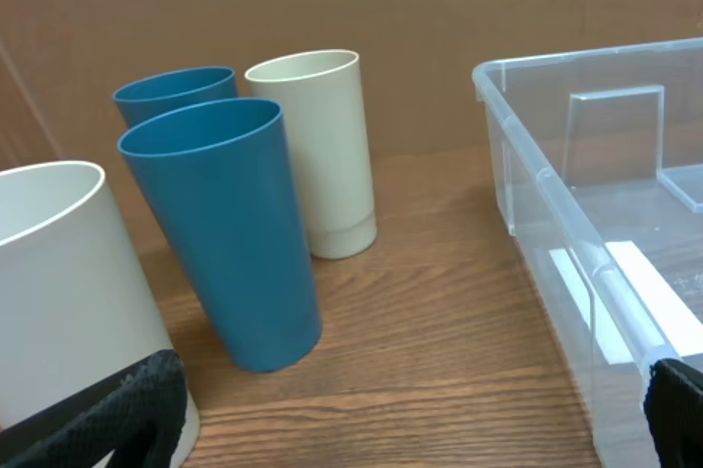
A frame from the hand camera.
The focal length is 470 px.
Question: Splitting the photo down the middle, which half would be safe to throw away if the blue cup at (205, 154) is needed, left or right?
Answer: Right

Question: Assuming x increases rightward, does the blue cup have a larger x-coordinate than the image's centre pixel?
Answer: No

